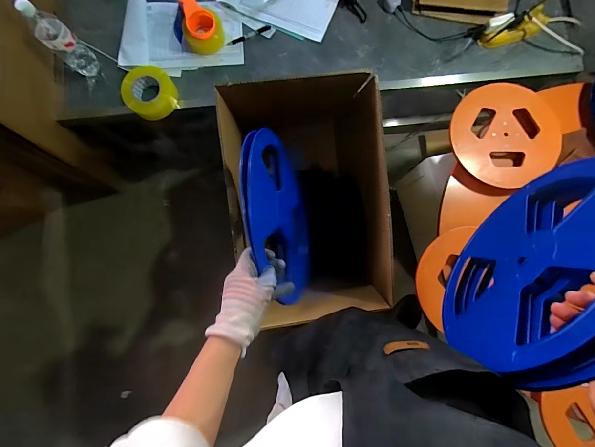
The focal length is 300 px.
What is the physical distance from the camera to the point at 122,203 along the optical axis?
4.262 ft

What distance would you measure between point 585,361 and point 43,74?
1243 millimetres

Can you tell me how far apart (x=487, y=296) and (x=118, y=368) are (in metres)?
1.505

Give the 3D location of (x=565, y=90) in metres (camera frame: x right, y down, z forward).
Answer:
(0.713, -0.354, 0.805)

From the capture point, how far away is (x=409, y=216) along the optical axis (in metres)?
1.132

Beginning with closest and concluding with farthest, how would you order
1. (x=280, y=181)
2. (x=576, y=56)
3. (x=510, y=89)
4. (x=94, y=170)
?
(x=280, y=181)
(x=510, y=89)
(x=576, y=56)
(x=94, y=170)

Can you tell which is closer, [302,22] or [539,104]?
[539,104]

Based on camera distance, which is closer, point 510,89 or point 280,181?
point 280,181

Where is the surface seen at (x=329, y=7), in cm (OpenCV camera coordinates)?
(9.5, -64.1, 90.0)

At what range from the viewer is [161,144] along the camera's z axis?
3.796ft

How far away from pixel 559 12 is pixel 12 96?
1503 mm

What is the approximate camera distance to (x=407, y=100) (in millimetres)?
1265

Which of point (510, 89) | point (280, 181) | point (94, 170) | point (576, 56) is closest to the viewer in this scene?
point (280, 181)

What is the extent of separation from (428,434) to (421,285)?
55.0 centimetres

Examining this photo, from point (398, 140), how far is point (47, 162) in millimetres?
1311

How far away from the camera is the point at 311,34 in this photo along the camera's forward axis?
897mm

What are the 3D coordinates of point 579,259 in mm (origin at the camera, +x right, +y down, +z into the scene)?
(323, 41, 347)

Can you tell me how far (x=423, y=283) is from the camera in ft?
2.372

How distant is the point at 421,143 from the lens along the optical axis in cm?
129.6

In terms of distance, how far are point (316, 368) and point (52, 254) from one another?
1.381m

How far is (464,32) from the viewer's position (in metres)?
0.911

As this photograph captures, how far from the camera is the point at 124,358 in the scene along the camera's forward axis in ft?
4.429

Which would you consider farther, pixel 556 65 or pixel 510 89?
pixel 556 65
